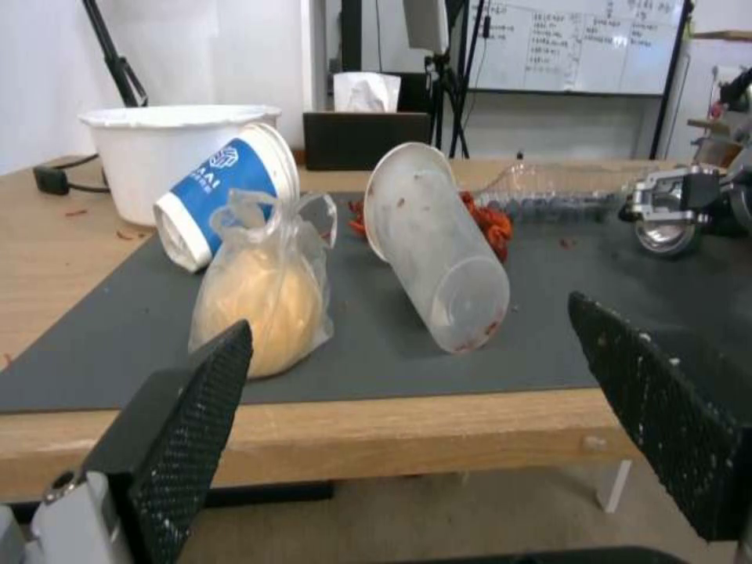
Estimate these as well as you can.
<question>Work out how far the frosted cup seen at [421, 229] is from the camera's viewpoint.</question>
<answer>Roughly 0.267m</answer>
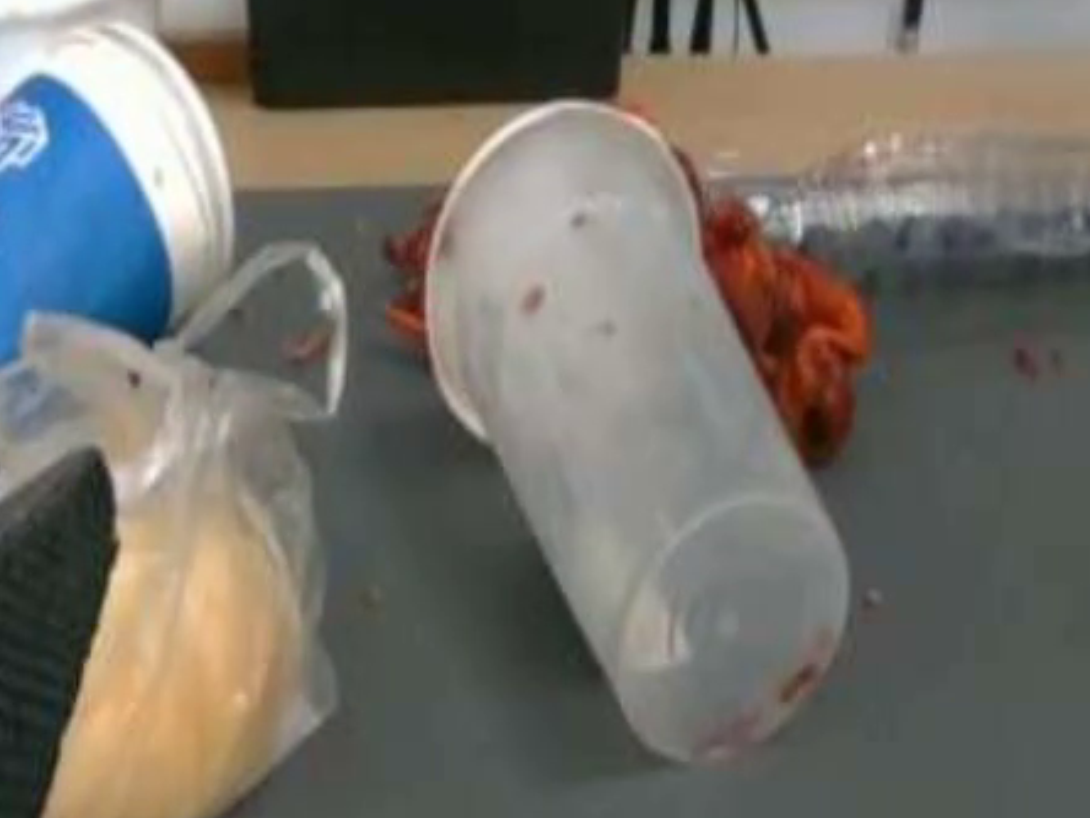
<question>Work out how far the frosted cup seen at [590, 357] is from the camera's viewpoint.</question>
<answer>Roughly 0.291m</answer>
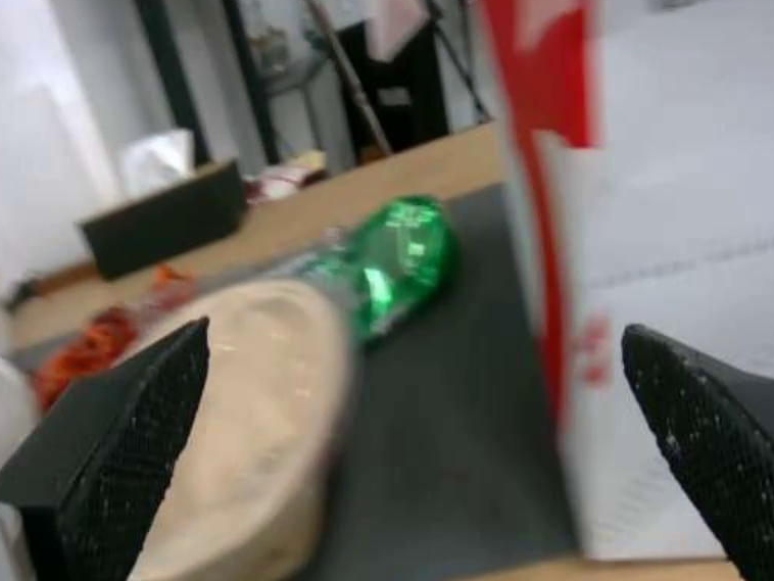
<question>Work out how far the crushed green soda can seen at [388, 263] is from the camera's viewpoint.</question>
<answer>Roughly 0.395m</answer>
